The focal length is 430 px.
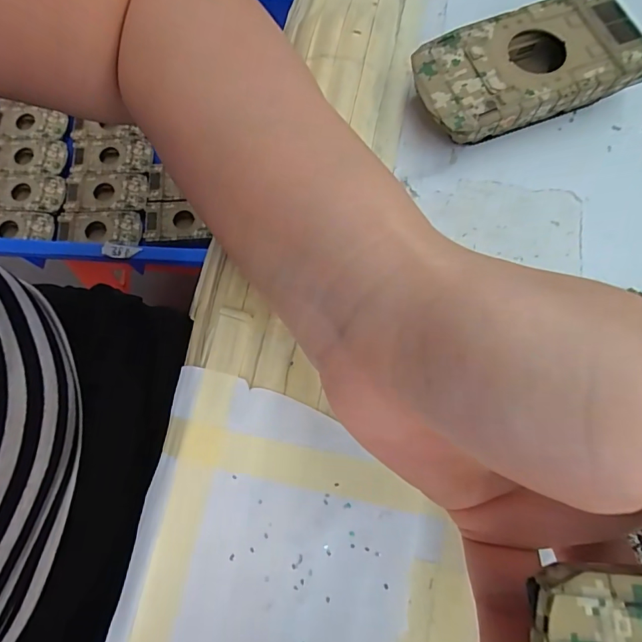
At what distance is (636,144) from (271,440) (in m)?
0.216

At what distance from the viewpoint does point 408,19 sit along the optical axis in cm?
23.0

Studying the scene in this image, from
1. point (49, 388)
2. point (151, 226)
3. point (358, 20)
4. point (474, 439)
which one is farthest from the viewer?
point (151, 226)

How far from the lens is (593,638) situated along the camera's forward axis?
8.0 centimetres

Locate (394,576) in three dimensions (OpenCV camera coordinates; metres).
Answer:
(0.026, 0.093, 0.162)

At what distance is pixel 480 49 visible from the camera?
7.71 inches

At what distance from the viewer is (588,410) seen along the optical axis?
0.072m

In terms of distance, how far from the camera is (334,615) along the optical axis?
15.8cm

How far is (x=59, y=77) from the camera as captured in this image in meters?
0.184

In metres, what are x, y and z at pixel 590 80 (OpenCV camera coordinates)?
(0.114, -0.103, 0.192)

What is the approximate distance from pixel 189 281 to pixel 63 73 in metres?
0.388

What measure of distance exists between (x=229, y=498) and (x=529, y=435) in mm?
123

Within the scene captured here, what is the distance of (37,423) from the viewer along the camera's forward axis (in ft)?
0.782

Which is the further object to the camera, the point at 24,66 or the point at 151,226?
the point at 151,226

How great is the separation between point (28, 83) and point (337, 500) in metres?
0.222

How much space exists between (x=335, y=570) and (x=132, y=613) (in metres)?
0.076

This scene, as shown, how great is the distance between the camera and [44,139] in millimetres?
520

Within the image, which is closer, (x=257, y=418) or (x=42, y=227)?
(x=257, y=418)

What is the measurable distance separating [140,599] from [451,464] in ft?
0.414

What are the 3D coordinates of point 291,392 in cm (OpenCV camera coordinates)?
(-1.3, 2.9, 17.6)

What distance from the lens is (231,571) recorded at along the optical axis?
16.0 cm

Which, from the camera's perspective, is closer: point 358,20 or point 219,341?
point 219,341

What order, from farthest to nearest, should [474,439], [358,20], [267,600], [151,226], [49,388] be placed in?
[151,226] → [49,388] → [358,20] → [267,600] → [474,439]
